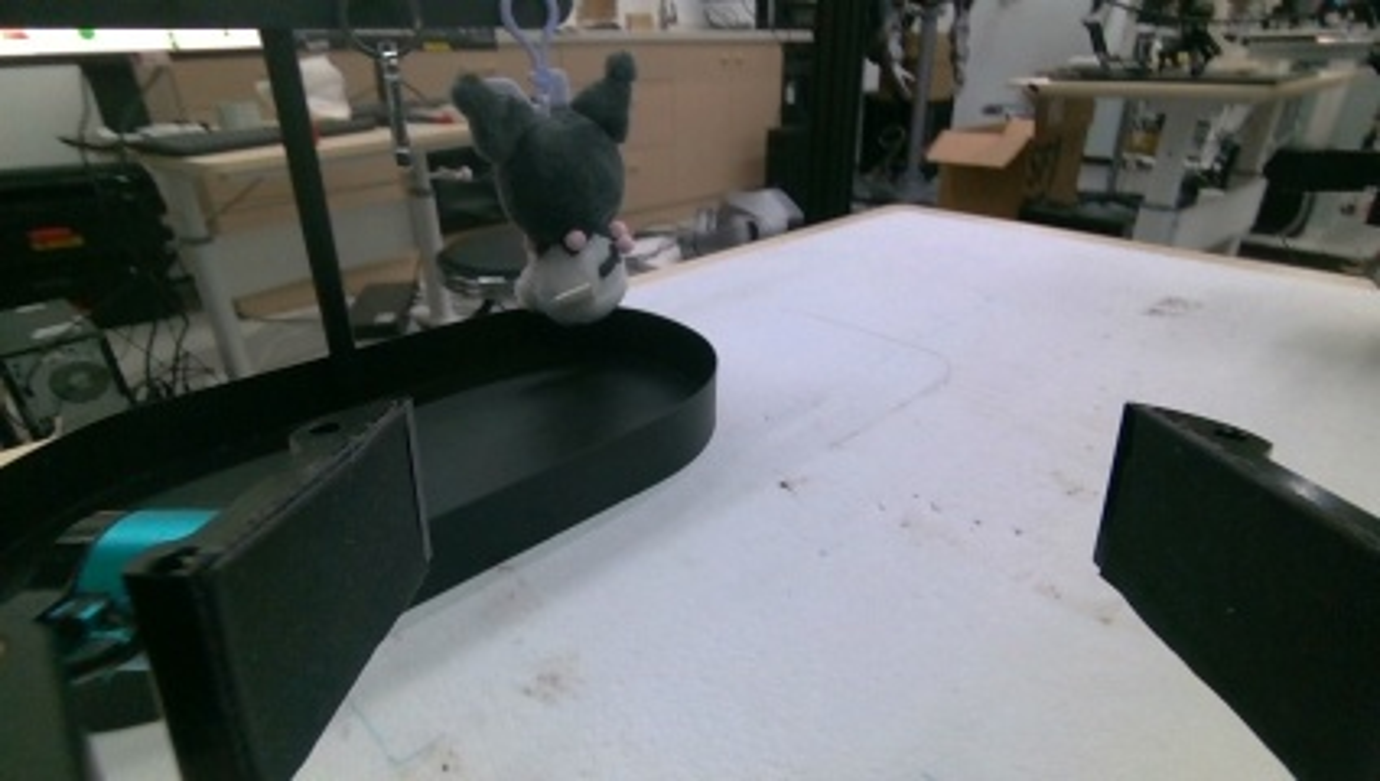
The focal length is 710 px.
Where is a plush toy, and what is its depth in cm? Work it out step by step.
Location: (554, 154)
Endpoints: (548, 113), (579, 319)
Size in the image = sqrt((579 - 548)^2 + (319 - 113)^2) = 208 px
True size ≈ 9.8 cm
Depth = focal length * true size / size in the image = 710 * 9.8 / 208 = 33.5 cm
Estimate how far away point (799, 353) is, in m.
0.413
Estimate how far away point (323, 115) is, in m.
1.564
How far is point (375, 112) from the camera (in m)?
1.722
